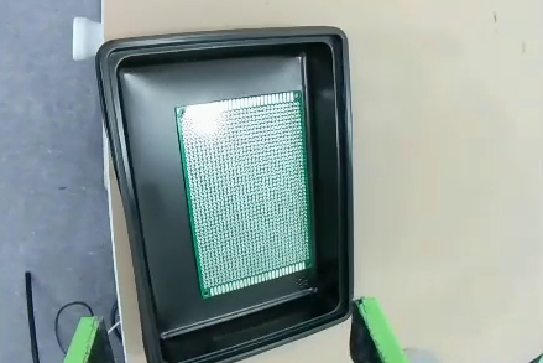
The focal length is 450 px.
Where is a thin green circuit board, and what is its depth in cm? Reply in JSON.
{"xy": [240, 145], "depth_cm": 26.3}
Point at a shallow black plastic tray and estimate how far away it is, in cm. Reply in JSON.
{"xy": [150, 77], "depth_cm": 23.3}
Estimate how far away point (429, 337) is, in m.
0.378
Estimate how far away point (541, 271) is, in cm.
44.9
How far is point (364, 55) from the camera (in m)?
0.285
